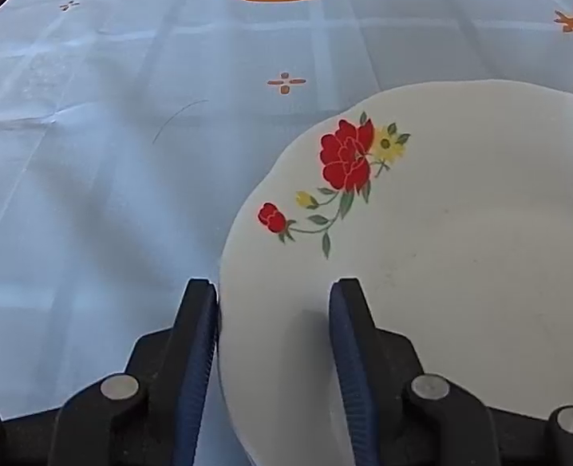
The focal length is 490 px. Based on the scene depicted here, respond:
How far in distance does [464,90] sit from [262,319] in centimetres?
11.4

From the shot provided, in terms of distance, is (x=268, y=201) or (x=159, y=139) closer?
(x=268, y=201)

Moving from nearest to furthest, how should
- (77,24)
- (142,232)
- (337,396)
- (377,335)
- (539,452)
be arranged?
1. (539,452)
2. (377,335)
3. (337,396)
4. (142,232)
5. (77,24)

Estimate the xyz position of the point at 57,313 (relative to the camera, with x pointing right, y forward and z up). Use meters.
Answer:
(-0.083, 0.164, -0.032)

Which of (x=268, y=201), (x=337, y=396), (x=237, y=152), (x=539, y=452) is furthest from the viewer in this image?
(x=237, y=152)

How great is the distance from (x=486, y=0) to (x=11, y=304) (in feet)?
1.216

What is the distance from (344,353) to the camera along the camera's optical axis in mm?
102

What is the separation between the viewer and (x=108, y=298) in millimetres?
169

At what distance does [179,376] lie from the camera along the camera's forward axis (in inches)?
3.39

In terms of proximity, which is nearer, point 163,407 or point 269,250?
point 163,407

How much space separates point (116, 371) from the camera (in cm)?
15.0

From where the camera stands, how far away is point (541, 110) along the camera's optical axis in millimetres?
165

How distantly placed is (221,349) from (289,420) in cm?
2.2

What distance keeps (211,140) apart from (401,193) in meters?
0.104

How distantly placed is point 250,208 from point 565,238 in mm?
112

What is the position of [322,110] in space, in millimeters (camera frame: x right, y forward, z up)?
(18, 238, 60)

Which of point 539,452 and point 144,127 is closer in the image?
point 539,452

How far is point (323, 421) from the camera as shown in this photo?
0.112 meters

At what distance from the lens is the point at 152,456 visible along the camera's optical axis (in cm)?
6.9

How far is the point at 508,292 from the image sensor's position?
146 millimetres

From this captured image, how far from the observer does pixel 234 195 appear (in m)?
0.201

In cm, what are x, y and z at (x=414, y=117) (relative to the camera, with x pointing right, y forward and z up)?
(4.5, 16.6, 4.0)

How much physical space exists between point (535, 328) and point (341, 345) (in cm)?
7.4
